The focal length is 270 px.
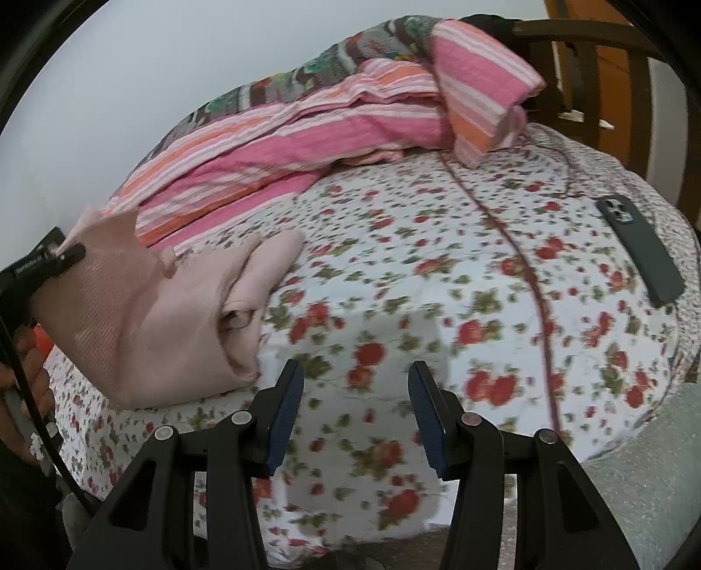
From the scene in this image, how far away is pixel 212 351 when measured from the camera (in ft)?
0.61

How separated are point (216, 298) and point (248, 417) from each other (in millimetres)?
159

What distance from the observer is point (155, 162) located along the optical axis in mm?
463

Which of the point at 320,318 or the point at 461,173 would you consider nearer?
the point at 320,318

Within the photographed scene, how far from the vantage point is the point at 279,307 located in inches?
9.22

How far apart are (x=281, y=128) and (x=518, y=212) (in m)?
0.45

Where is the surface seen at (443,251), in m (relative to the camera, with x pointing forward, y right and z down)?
(0.230, 0.078, -0.042)

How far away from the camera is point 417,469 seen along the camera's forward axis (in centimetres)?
14.7

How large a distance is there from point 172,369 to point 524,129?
2.300 ft

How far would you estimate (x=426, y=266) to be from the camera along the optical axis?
0.22 m

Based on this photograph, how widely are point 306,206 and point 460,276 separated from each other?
1.007 feet

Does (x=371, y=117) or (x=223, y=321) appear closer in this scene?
(x=223, y=321)

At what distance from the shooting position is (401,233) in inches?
10.88

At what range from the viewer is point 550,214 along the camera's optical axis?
9.01 inches

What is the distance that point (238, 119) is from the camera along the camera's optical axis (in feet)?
1.53

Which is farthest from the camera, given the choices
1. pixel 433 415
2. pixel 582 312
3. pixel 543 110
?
pixel 543 110

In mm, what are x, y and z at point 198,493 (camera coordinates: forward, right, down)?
(148, -127, 158)
